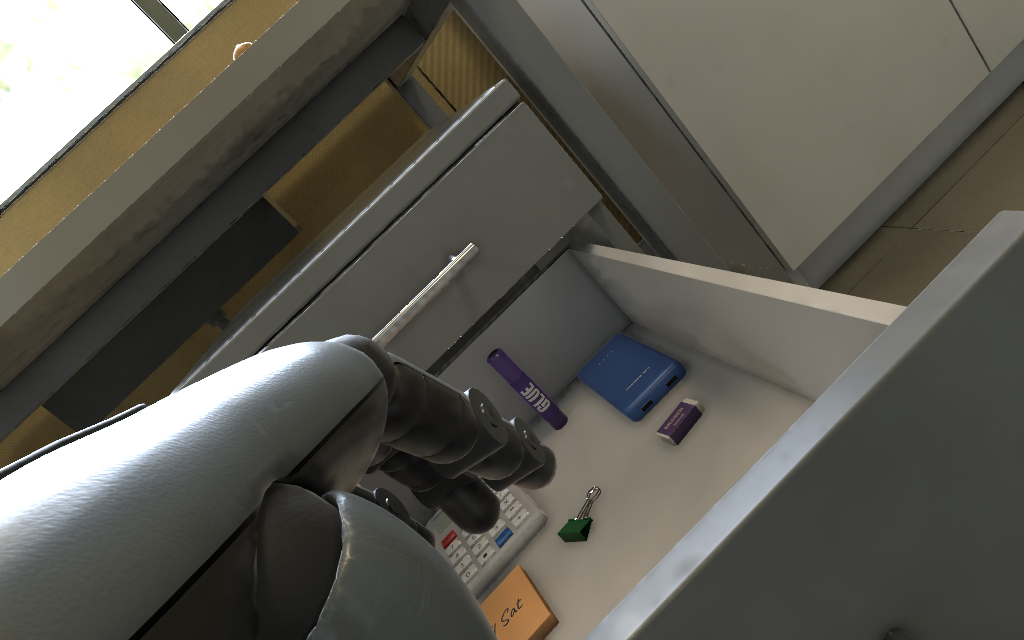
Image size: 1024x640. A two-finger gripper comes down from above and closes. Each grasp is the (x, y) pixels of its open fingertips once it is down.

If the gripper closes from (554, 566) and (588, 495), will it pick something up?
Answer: Yes

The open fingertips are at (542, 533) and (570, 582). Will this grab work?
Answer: No

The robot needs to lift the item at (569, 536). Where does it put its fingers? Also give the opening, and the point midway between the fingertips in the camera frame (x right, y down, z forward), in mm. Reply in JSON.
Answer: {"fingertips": [[559, 514], [596, 553]], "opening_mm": 75, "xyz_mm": [52, 169, 543]}

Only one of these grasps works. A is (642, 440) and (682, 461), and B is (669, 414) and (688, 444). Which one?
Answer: B

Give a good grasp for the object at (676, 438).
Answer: [[669, 408], [700, 441]]

